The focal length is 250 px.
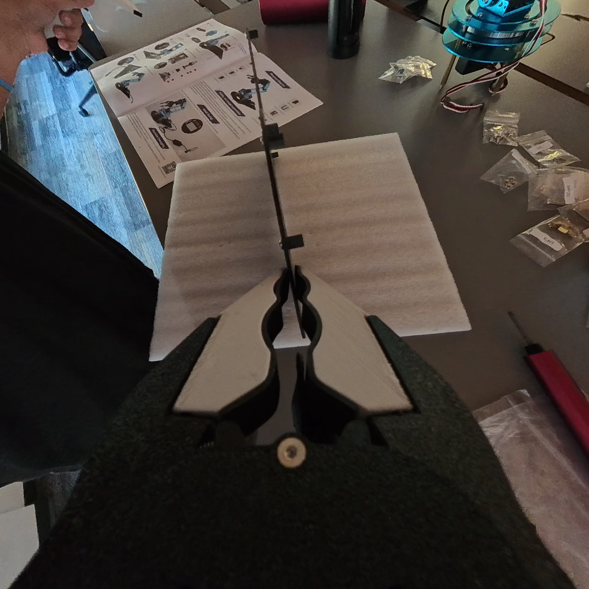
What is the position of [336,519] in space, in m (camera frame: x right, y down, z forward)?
(0.007, 0.039, 0.043)

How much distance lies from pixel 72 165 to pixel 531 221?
3.050 meters

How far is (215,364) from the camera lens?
7.6 cm

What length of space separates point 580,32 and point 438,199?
1.440 ft

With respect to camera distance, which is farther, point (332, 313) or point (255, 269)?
point (255, 269)

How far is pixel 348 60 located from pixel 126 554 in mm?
608

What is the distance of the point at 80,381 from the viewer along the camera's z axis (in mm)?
185

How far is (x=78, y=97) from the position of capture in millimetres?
2583

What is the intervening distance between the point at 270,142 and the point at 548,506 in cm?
30.9

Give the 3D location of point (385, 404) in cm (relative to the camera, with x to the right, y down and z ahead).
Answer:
(2.4, 2.9, 6.5)

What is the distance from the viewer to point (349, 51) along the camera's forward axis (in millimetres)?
428

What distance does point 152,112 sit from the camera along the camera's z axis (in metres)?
0.421

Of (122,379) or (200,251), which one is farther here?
(200,251)

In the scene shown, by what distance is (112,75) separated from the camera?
478 mm

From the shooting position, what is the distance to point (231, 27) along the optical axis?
0.503 metres

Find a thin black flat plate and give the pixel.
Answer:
(271,159)

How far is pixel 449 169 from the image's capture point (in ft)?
1.014

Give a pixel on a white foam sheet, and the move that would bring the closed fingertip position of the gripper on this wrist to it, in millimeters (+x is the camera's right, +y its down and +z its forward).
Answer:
[366,223], offset (84, -67, 134)

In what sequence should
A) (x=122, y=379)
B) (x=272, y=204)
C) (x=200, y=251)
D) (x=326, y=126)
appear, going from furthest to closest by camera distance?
1. (x=326, y=126)
2. (x=272, y=204)
3. (x=200, y=251)
4. (x=122, y=379)
